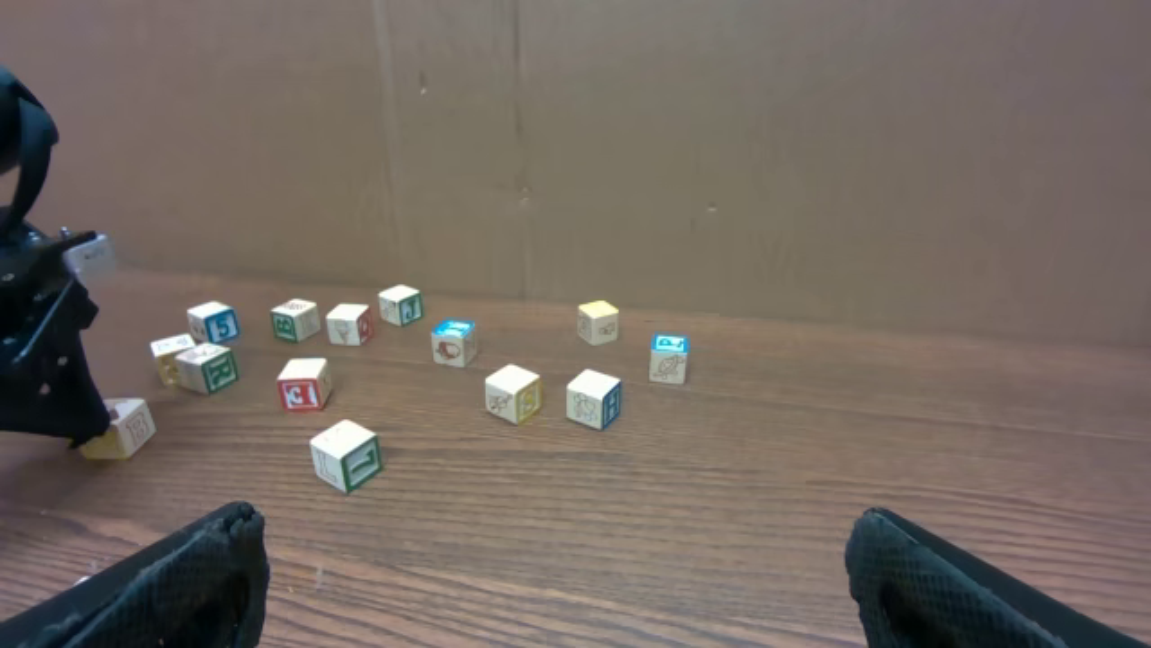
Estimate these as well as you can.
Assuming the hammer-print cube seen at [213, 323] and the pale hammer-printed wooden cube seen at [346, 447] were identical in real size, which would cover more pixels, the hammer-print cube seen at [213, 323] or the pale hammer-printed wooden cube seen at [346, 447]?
the pale hammer-printed wooden cube
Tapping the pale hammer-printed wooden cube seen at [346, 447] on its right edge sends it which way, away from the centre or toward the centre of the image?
away from the centre
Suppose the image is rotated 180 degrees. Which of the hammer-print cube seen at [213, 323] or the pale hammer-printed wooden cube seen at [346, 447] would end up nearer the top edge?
the pale hammer-printed wooden cube
